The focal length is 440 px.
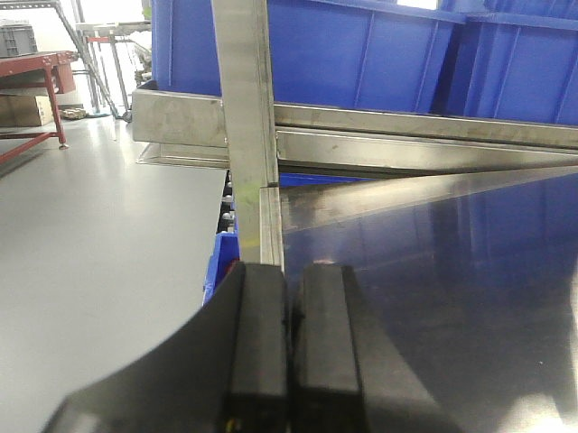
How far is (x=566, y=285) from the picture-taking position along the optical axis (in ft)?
1.188

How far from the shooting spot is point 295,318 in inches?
3.71

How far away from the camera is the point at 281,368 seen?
77 millimetres

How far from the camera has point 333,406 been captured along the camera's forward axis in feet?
0.234

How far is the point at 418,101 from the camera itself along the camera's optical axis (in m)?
0.704

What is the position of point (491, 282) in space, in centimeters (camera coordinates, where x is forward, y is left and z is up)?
(36.8, -17.6, -7.0)

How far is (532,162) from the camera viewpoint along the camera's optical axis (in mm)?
632

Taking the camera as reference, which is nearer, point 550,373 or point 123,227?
point 550,373

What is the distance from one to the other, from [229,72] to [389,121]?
233mm

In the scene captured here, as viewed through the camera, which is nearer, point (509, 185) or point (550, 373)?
point (550, 373)

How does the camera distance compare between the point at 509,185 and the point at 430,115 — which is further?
the point at 430,115

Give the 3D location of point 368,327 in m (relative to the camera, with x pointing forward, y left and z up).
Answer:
(0.088, -0.018, -0.026)

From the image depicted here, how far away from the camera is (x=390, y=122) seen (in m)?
0.625

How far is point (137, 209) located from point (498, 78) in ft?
5.949

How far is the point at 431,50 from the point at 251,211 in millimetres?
364

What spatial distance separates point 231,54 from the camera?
53.3 cm

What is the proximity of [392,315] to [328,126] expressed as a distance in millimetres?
342

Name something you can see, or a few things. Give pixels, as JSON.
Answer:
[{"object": "mirror-steel bench", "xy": [434, 271]}]
